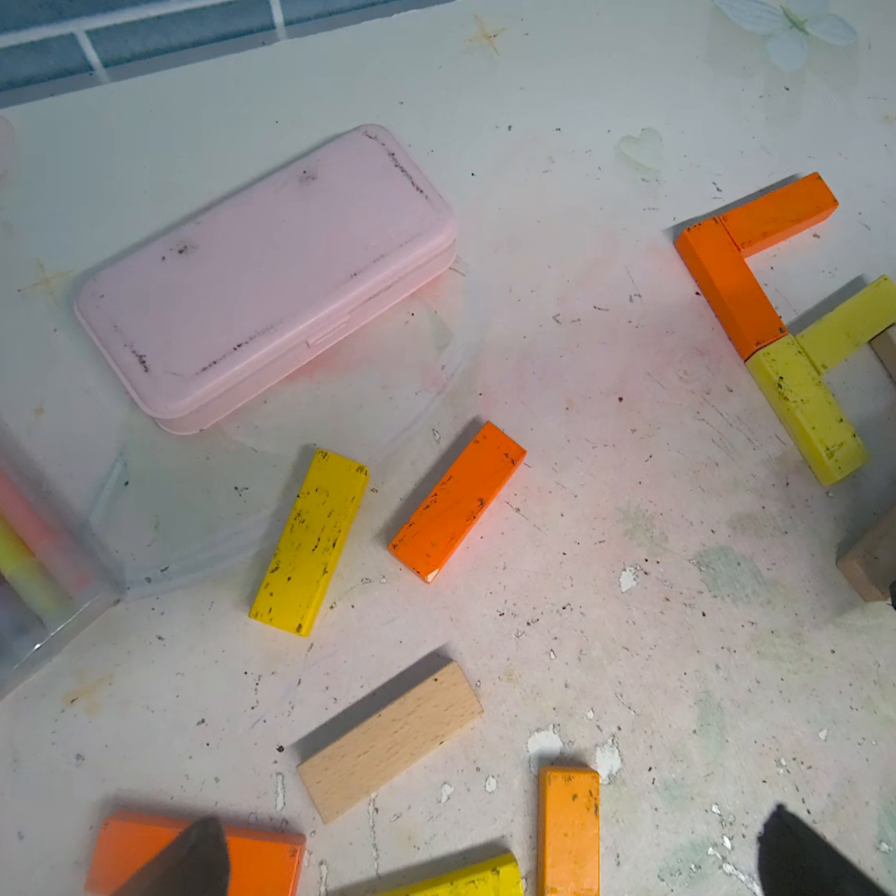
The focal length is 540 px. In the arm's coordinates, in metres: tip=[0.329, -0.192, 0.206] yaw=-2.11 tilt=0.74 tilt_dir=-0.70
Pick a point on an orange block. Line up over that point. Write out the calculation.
Orange block: pixel (442, 520)
Where the gripper would land: (440, 725)
Offset right in the image ≈ -0.002 m
Offset up in the image ≈ 0.097 m
Image right, in the arm's axes = (cos(yaw), sin(yaw)) = (cos(-2.11), sin(-2.11)) = (-0.513, -0.858)
Image up, in the arm's axes = (-sin(yaw), cos(yaw)) = (0.858, -0.513)
Move = offset right · image right + offset up · image up = -0.002 · (-0.513, -0.858) + 0.097 · (0.858, -0.513) = (0.084, -0.048) m
New position = tip + move = (0.329, -0.192) + (0.084, -0.048) = (0.413, -0.240) m
Length of the move = √(0.084² + (-0.048)²) = 0.097 m
Lined up before moving (within 0.02 m)? 0.097 ≥ 0.02, so no
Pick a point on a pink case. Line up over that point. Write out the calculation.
Pink case: pixel (217, 306)
Where the gripper would land: (440, 725)
Offset right in the image ≈ -0.122 m
Offset up in the image ≈ 0.196 m
Image right, in the arm's axes = (cos(yaw), sin(yaw)) = (cos(-2.11), sin(-2.11)) = (-0.513, -0.858)
Image up, in the arm's axes = (-sin(yaw), cos(yaw)) = (0.858, -0.513)
Move = offset right · image right + offset up · image up = -0.122 · (-0.513, -0.858) + 0.196 · (0.858, -0.513) = (0.231, 0.004) m
New position = tip + move = (0.329, -0.192) + (0.231, 0.004) = (0.560, -0.188) m
Length of the move = √(0.231² + 0.004²) = 0.231 m
Lined up before moving (within 0.02 m)? 0.231 ≥ 0.02, so no
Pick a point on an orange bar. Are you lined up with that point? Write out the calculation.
Orange bar: pixel (716, 263)
Where the gripper would land: (440, 725)
Offset right in the image ≈ 0.170 m
Offset up in the image ≈ 0.260 m
Image right, in the arm's axes = (cos(yaw), sin(yaw)) = (cos(-2.11), sin(-2.11)) = (-0.513, -0.858)
Image up, in the arm's axes = (-sin(yaw), cos(yaw)) = (0.858, -0.513)
Move = offset right · image right + offset up · image up = 0.170 · (-0.513, -0.858) + 0.260 · (0.858, -0.513) = (0.136, -0.279) m
New position = tip + move = (0.329, -0.192) + (0.136, -0.279) = (0.465, -0.471) m
Length of the move = √(0.136² + (-0.279)²) = 0.310 m
Lined up (within 0.02 m)? 0.310 ≥ 0.02, so no
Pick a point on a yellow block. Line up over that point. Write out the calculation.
Yellow block: pixel (293, 591)
Where the gripper would land: (440, 725)
Offset right in the image ≈ -0.076 m
Offset up in the image ≈ 0.061 m
Image right, in the arm's axes = (cos(yaw), sin(yaw)) = (cos(-2.11), sin(-2.11)) = (-0.513, -0.858)
Image up, in the arm's axes = (-sin(yaw), cos(yaw)) = (0.858, -0.513)
Move = offset right · image right + offset up · image up = -0.076 · (-0.513, -0.858) + 0.061 · (0.858, -0.513) = (0.091, 0.034) m
New position = tip + move = (0.329, -0.192) + (0.091, 0.034) = (0.420, -0.158) m
Length of the move = √(0.091² + 0.034²) = 0.097 m
Lined up before moving (within 0.02 m)? 0.097 ≥ 0.02, so no
